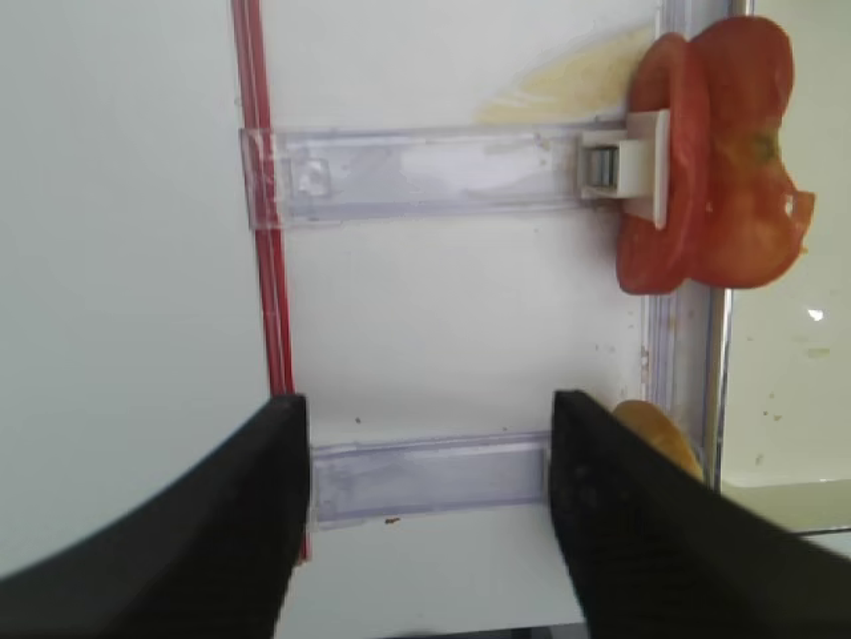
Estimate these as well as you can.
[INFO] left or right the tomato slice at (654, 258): Right.
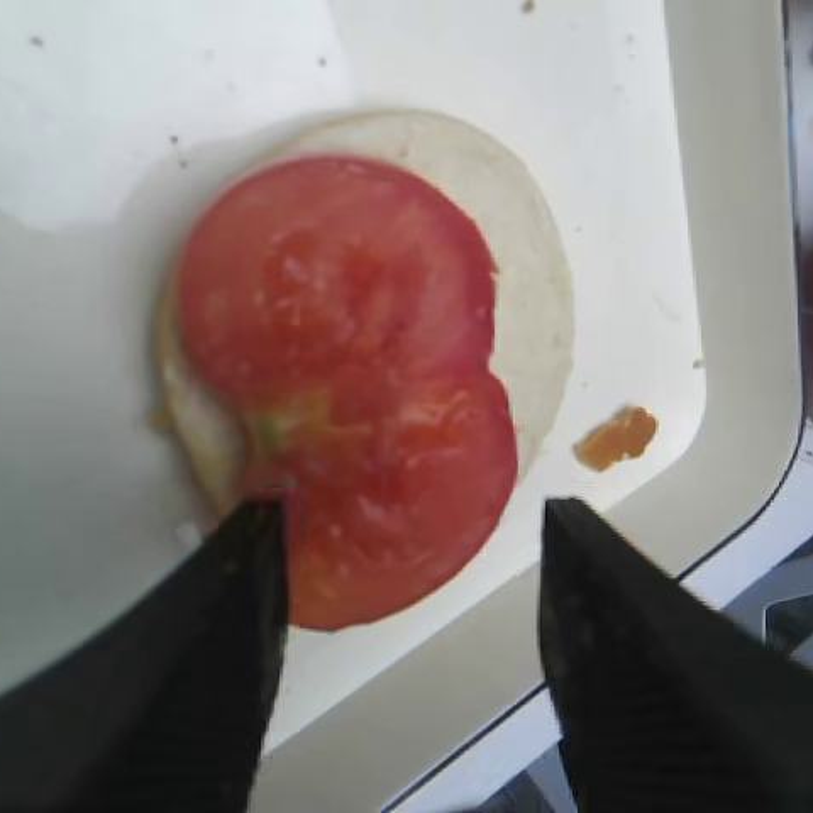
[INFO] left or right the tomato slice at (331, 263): Left.
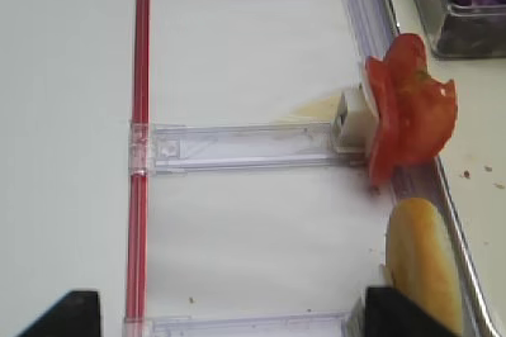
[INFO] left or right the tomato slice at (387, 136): Right.
